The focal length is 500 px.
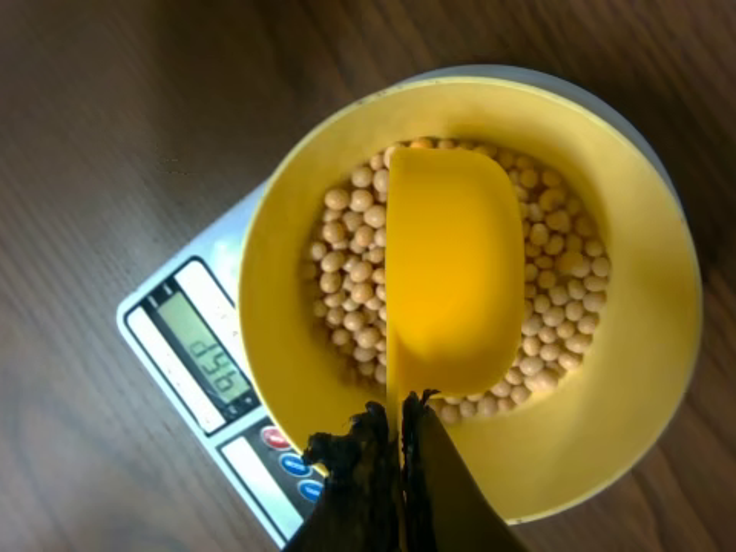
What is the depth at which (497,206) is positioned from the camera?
4.48 inches

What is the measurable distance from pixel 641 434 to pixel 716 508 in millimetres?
126

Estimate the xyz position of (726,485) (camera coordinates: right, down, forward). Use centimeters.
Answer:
(15.0, 8.8, 20.3)

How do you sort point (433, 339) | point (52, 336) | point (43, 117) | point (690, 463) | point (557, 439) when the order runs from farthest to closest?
point (52, 336) → point (43, 117) → point (690, 463) → point (557, 439) → point (433, 339)

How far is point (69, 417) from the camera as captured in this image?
0.260 metres

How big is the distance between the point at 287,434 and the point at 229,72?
0.154 meters

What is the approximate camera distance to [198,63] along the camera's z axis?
215 millimetres

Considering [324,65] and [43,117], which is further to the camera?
[43,117]

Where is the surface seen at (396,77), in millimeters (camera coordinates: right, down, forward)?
(12, -80, 200)

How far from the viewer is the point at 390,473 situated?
71 mm

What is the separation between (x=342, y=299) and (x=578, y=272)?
0.076 metres

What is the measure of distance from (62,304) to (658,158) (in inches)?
10.65

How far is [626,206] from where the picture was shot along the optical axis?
0.421ft

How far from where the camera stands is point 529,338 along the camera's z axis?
16.3 centimetres

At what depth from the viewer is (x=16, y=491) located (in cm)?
27.7

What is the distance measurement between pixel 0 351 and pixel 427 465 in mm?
277

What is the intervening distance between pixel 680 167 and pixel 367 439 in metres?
0.173

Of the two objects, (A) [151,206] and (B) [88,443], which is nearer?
(A) [151,206]

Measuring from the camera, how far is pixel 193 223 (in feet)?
0.748

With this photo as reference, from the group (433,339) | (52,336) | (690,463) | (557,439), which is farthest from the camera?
(52,336)

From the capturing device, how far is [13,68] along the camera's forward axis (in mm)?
232

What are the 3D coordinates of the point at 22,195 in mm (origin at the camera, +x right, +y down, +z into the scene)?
(-167, -39, 243)

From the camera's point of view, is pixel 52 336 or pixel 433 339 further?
pixel 52 336
